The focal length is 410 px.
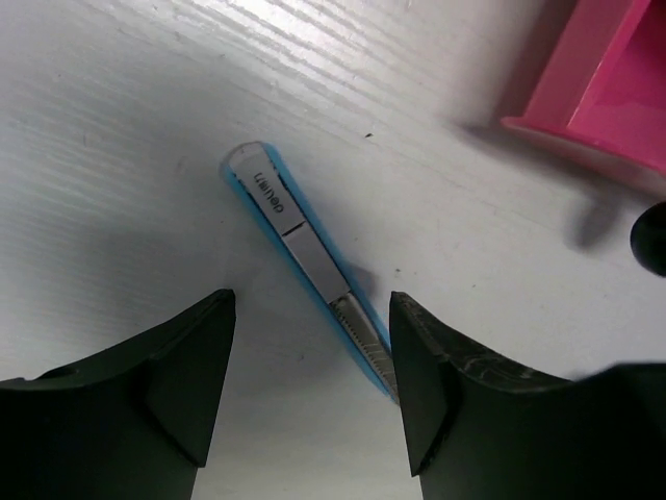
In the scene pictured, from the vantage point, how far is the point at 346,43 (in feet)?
0.41

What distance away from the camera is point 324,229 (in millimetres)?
149

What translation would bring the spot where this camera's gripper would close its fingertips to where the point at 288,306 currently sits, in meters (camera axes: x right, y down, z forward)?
(-0.009, 0.004, 0.010)

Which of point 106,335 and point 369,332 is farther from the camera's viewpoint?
point 369,332

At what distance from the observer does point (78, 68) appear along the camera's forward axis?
0.367 feet

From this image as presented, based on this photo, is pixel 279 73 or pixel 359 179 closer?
pixel 279 73

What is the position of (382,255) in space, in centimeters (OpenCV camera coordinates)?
(2.2, 0.1, 16.1)

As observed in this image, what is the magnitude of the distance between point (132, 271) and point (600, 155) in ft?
0.50

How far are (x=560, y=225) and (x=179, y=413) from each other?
167 mm

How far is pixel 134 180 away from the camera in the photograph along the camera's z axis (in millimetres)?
127

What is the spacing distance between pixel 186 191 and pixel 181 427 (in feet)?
0.24

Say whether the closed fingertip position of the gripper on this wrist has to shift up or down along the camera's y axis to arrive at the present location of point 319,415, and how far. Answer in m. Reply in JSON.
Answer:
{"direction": "down", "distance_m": 0.057}

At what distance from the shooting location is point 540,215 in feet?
0.56

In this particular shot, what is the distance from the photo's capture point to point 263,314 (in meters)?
0.16

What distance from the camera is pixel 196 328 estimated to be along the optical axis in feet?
0.34

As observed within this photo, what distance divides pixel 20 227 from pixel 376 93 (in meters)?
0.12

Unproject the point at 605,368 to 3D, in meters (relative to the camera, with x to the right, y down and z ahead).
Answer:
(0.157, 0.064, 0.226)

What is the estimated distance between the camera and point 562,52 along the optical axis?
11.7 cm

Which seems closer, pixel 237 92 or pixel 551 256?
pixel 237 92

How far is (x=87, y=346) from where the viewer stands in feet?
0.48

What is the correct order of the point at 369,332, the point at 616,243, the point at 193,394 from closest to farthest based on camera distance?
1. the point at 193,394
2. the point at 369,332
3. the point at 616,243

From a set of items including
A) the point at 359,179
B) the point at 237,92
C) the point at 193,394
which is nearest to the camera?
the point at 193,394

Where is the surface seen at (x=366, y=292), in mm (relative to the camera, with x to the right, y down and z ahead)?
(17, 15, 166)

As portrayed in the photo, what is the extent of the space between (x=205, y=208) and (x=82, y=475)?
0.09 m

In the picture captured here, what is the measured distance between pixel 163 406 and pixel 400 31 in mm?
125

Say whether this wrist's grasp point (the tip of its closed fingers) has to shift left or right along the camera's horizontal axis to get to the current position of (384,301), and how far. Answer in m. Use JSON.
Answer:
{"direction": "right", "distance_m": 0.030}

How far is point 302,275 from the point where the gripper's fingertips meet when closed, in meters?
0.01
